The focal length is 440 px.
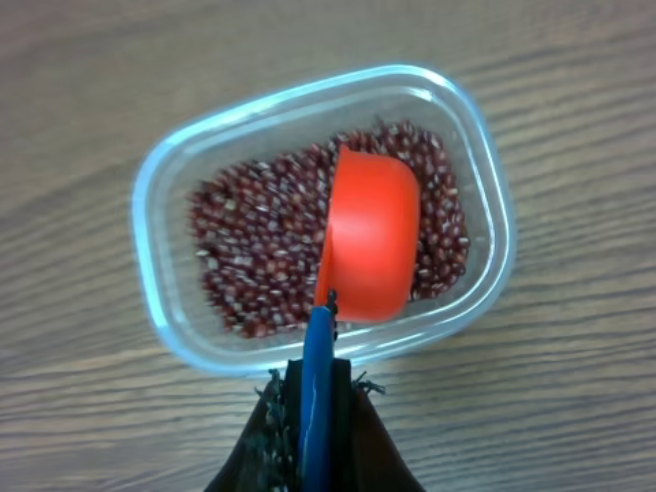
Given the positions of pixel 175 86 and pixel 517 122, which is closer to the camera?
pixel 517 122

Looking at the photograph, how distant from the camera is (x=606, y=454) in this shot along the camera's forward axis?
22.5 centimetres

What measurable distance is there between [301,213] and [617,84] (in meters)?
0.187

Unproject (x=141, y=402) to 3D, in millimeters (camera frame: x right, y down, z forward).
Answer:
(-113, 95, 269)

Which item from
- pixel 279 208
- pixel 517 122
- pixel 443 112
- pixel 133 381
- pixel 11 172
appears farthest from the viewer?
pixel 11 172

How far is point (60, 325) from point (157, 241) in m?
0.136

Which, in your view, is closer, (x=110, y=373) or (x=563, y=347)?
(x=563, y=347)

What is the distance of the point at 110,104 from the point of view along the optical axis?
0.291m

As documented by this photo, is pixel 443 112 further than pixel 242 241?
No

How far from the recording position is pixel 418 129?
21.3cm

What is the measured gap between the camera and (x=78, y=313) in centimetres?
28.1

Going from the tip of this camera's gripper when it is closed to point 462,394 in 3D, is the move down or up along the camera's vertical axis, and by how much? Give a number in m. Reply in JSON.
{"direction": "down", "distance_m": 0.046}

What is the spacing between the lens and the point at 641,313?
228 mm

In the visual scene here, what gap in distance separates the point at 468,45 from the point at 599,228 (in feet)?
0.414

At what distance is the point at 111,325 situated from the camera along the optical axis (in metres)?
0.277

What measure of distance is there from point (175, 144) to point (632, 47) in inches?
9.74

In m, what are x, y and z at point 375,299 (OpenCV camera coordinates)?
(0.015, 0.018, 0.145)

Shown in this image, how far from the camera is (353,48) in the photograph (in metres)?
0.267

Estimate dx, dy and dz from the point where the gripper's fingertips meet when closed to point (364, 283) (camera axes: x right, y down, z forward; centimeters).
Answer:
(1.1, -2.3, 4.6)

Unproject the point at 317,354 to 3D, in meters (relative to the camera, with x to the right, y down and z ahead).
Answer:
(-0.002, 0.021, 0.084)

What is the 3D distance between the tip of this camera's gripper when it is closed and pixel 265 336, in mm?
133

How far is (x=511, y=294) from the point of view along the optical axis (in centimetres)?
24.0

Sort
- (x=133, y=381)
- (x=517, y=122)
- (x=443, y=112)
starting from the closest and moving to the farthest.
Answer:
(x=443, y=112) → (x=517, y=122) → (x=133, y=381)

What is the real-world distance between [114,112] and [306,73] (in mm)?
130

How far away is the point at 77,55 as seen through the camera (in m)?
0.299

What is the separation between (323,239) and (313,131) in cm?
5.3

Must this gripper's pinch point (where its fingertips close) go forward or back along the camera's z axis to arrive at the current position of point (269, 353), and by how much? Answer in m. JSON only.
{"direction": "forward", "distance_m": 0.093}
